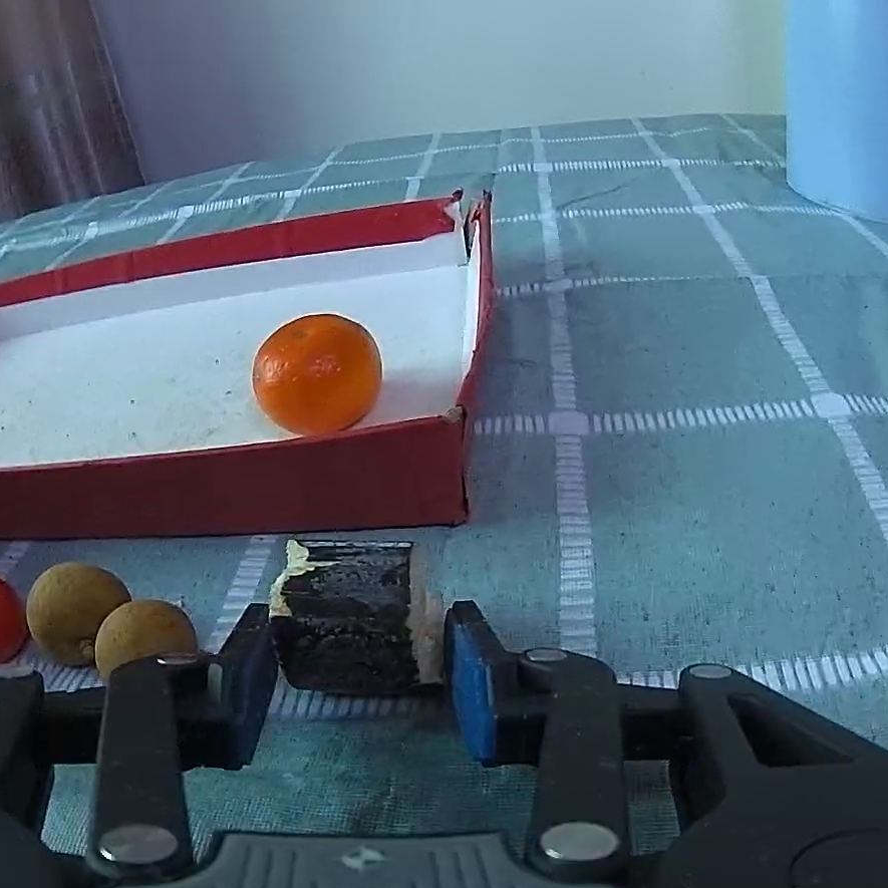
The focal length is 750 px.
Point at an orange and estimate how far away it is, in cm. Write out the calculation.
Location: (315, 370)
Opposite edges: (253, 374), (381, 374)
Span in pixels = 381 - 253 = 128 px
Actual span ≈ 4.3 cm
Depth = focal length · actual span / span in pixels = 750 · 4.3 / 128 = 25.2 cm
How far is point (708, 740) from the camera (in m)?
0.071
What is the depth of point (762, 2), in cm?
79.0
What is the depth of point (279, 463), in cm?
19.7
